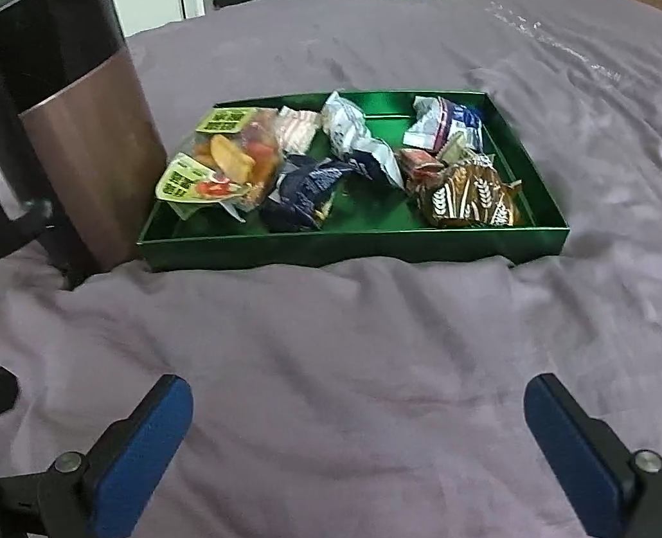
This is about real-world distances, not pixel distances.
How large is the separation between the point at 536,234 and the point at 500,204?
0.103ft

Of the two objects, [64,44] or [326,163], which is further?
[326,163]

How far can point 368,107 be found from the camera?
0.391 meters

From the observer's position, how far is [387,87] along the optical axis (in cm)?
41.5

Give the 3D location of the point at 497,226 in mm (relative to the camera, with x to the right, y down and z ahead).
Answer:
(105, -27, 236)

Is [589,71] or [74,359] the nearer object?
[74,359]

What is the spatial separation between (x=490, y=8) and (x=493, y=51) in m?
0.412

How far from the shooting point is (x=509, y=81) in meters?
0.413

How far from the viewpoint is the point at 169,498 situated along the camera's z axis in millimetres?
142

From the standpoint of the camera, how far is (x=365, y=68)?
45.8 centimetres

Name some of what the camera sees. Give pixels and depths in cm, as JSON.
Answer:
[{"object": "green tray", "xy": [358, 247], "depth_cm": 24.2}, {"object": "dark blue packet", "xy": [306, 192], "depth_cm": 27.9}, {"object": "brown biscuit pack", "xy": [467, 195], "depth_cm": 23.7}, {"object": "yellow-orange packet", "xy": [226, 160], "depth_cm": 28.4}, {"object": "white packet", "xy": [361, 141], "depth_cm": 30.3}]

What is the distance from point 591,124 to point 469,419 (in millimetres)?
381

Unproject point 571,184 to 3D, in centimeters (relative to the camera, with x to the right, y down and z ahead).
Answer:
(19.9, -7.1, 28.1)

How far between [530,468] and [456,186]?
16.6 centimetres

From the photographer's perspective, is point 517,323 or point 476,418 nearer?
point 476,418

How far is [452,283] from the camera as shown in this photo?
0.705ft

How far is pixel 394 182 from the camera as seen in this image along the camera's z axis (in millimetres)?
299

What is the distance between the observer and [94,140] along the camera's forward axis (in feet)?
0.730
